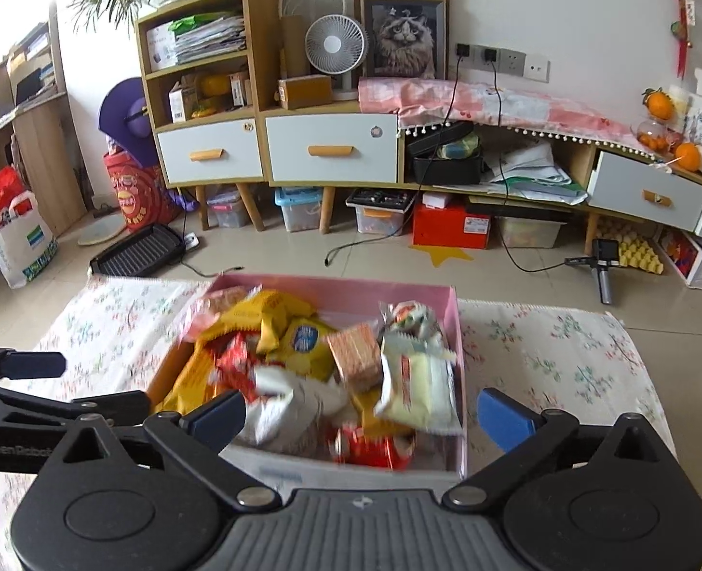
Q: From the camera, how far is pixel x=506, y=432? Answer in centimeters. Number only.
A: 10.1
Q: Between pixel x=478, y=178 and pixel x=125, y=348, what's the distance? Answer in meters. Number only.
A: 0.903
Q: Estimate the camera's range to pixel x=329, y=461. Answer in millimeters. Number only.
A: 226
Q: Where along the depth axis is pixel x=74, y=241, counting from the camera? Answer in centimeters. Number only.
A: 131.1
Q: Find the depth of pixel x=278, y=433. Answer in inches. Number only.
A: 8.7
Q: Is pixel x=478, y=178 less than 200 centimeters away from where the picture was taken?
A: Yes.
